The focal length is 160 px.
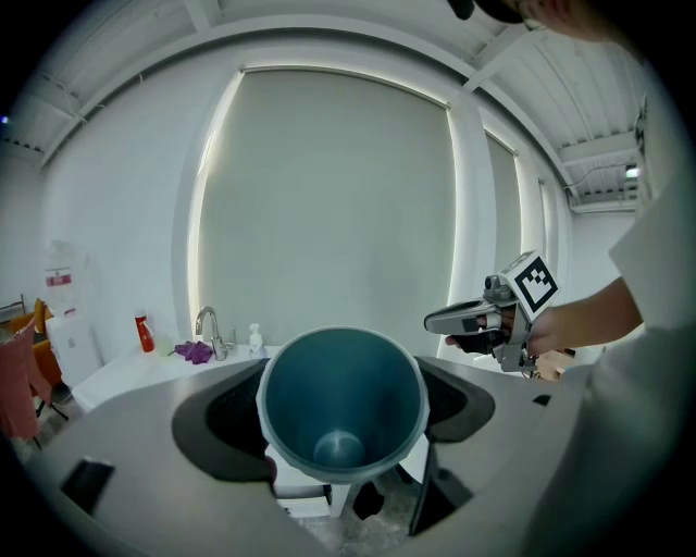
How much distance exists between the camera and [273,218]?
74.6 centimetres

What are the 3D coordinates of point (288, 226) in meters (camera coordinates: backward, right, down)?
(-0.766, -0.283, -0.257)

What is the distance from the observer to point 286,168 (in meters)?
0.72

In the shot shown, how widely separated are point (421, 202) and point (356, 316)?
762 mm

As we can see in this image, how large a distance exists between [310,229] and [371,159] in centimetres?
52.4

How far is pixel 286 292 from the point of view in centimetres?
80.2

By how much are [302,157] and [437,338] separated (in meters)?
1.39

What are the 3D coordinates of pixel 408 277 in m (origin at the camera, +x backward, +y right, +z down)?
(-0.914, 0.359, -0.005)

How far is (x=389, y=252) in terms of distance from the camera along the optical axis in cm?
87.4

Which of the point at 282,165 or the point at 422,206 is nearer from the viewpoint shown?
the point at 282,165

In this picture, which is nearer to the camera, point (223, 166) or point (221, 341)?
point (221, 341)

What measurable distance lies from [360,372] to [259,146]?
1.07 m

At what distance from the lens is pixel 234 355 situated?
2.025 ft

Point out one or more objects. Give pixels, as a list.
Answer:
- cup (343, 397)

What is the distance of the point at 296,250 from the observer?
78.7 cm

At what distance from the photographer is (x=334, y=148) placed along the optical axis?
74.8cm

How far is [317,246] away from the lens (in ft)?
2.63
